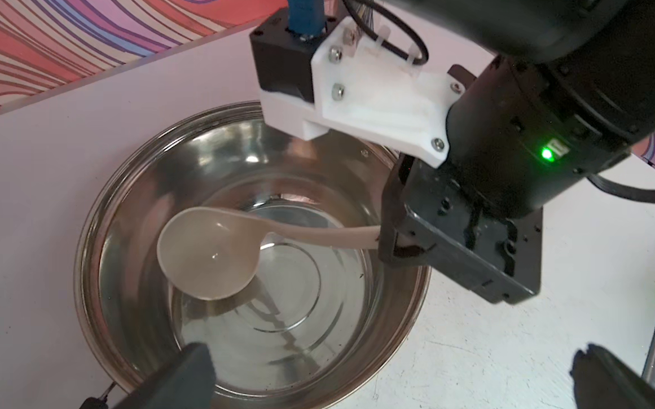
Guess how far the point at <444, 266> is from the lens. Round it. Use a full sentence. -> The depth of the point at <444, 266> is 15 cm.
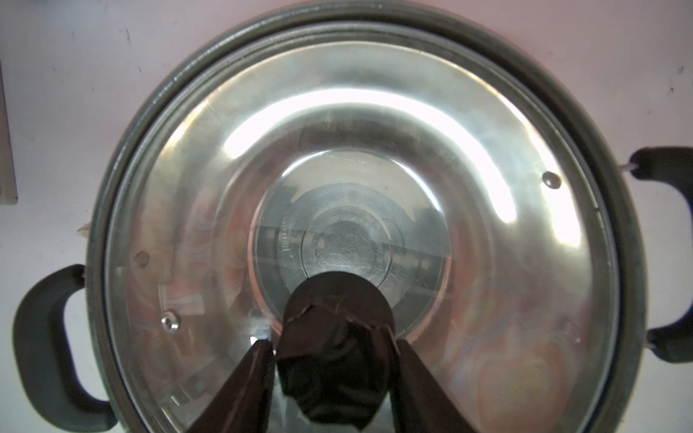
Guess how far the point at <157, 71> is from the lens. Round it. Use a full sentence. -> The depth of the point at <157, 71> is 24 cm.
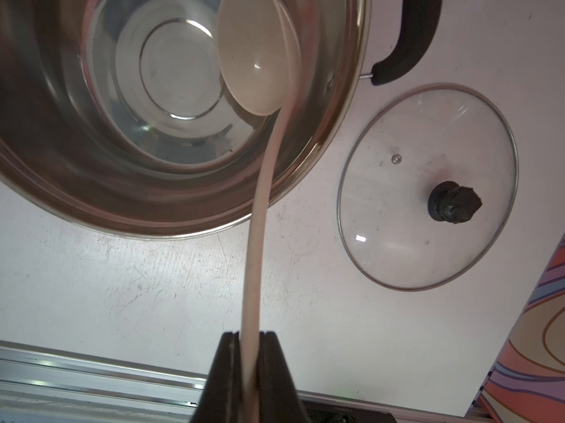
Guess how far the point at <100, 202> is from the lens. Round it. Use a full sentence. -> The depth of the point at <100, 202> is 15 cm.
